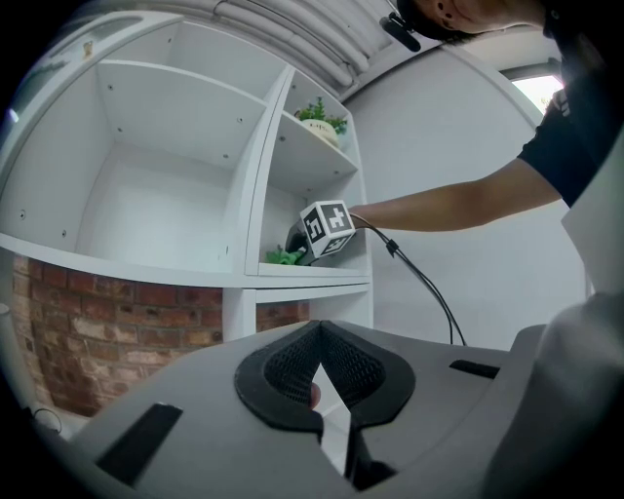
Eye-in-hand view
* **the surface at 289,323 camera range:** 0.51 meters
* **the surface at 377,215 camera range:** 0.26 meters
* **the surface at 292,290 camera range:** 0.20 meters
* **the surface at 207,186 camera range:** 0.33 meters
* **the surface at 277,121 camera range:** 0.22 meters
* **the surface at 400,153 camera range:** 0.65 meters
